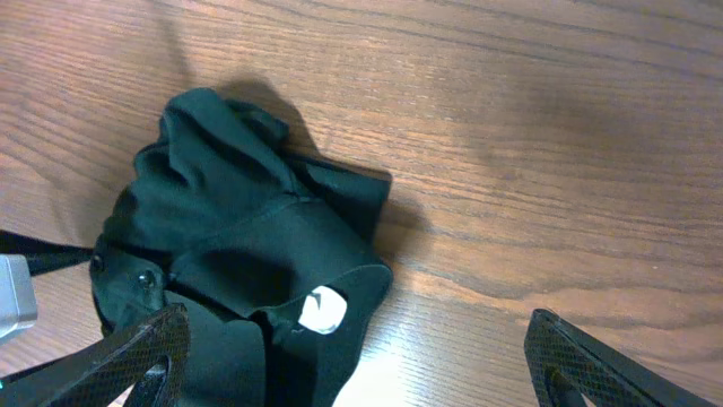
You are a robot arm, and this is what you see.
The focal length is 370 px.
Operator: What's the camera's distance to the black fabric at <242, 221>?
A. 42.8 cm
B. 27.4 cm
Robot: B
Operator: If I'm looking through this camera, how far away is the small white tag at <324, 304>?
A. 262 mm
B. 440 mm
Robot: A
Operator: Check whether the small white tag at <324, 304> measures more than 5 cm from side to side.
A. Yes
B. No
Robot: B
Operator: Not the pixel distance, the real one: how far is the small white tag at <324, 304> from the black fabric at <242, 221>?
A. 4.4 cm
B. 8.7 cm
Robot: B
